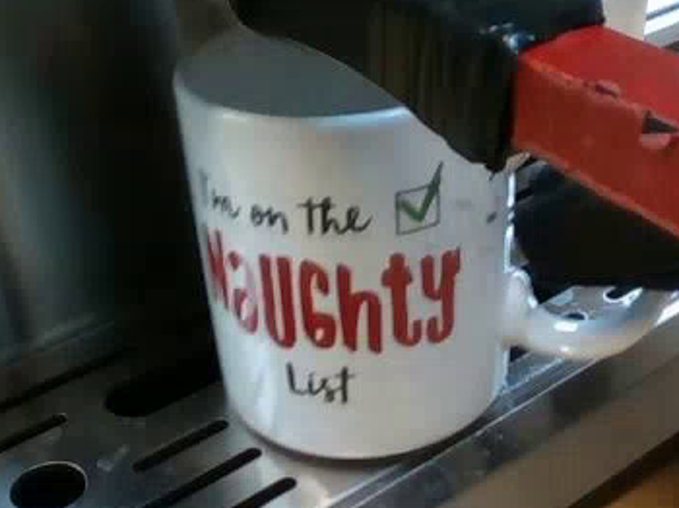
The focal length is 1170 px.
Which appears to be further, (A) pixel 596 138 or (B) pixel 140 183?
(B) pixel 140 183

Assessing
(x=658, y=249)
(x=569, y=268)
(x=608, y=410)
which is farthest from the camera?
(x=608, y=410)

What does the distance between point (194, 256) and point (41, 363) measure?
6.1cm

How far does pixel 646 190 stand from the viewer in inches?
6.45

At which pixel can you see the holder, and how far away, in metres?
[390,14], 0.195 metres

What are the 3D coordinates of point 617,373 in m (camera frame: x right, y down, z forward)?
(0.081, 0.035, 0.342)

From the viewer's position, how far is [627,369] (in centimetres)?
34.3

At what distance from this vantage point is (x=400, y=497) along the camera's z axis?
0.302m

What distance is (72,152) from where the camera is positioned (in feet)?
1.103

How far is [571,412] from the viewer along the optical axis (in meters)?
0.331

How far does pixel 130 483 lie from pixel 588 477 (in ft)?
0.434

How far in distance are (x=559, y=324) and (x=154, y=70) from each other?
0.135 metres

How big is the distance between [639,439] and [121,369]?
0.156m

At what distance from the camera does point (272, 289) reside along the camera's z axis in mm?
283

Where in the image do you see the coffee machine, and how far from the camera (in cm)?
(41,92), 32.3 cm

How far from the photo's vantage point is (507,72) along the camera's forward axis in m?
0.178

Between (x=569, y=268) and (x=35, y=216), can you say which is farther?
(x=35, y=216)

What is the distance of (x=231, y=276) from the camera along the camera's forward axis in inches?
11.42

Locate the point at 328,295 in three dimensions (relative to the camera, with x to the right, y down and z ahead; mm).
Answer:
(-3, 10, 279)
